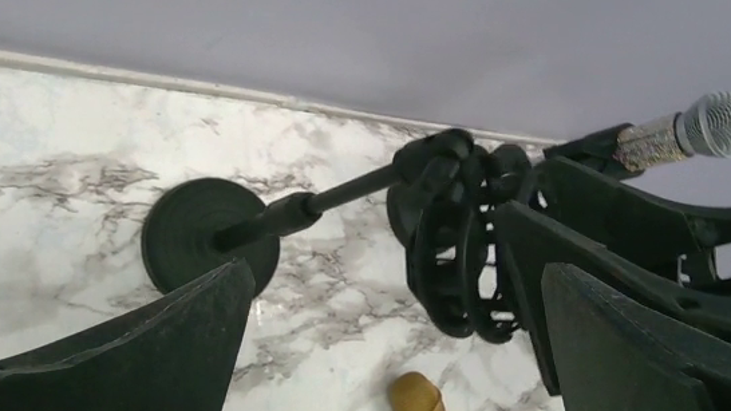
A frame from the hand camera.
If a robot sorting these two by position mixed up its rule and ordered them right-to-left instead of left-to-right, which comes first, the grey-headed microphone near (720, 123) or the gold microphone near (414, 396)?
A: the grey-headed microphone
B: the gold microphone
-> A
Sweeping your eyes across the image from right to left, which do you reach first, the gold microphone near (414, 396) or the grey-headed microphone near (720, 123)?
A: the grey-headed microphone
B: the gold microphone
-> A
